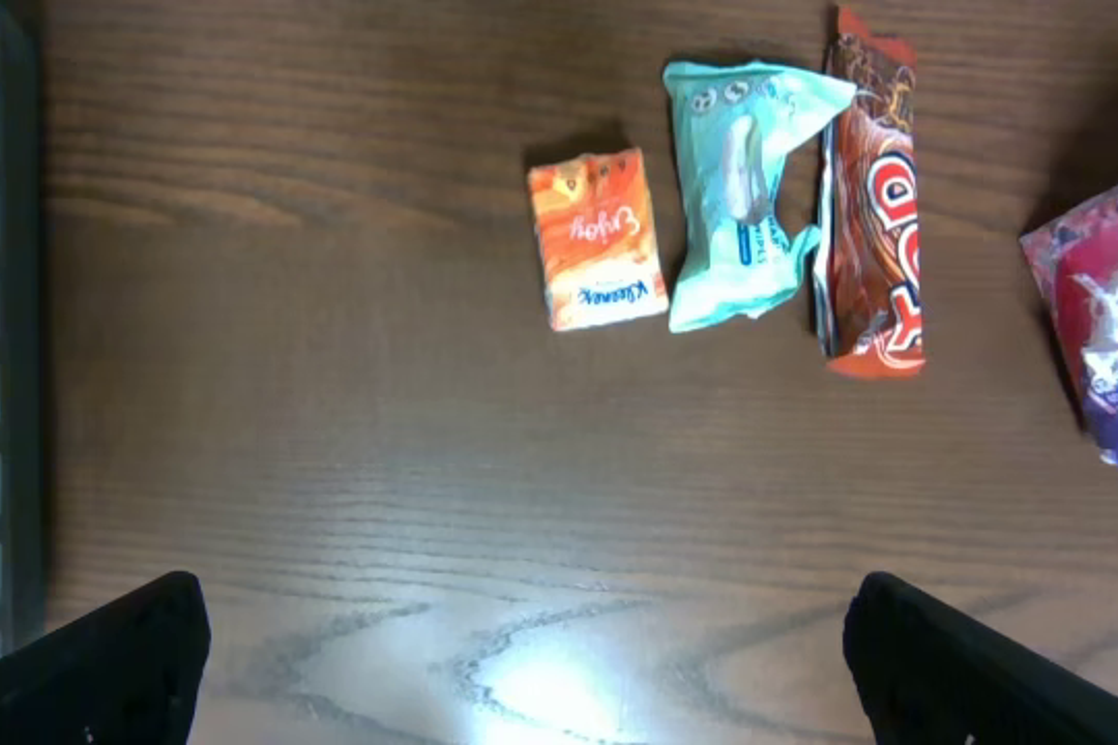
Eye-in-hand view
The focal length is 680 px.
To separate the small orange packet at (x=586, y=189) from the teal wrapper at (x=756, y=106) by inserting the gripper between them, on which side of the small orange packet at (x=586, y=189) does it enter in the image, left or right?
right
If a robot asked for the item further right, in the camera's view, chose wrongly, which did it take, the teal wrapper at (x=756, y=106) or the small orange packet at (x=586, y=189)?
the small orange packet
